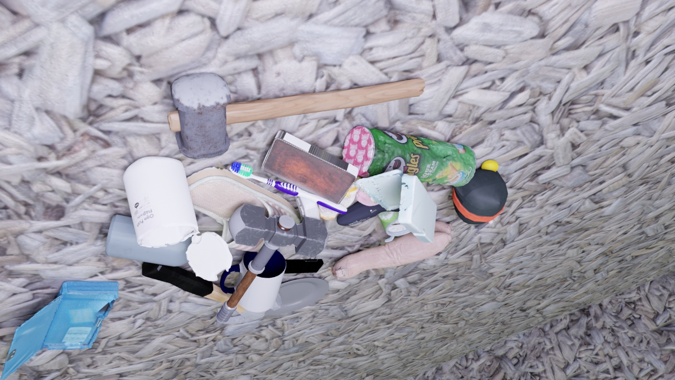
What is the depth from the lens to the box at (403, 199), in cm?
72.1
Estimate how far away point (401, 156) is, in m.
0.707
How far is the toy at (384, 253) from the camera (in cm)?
102.1
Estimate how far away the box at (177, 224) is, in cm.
62.3
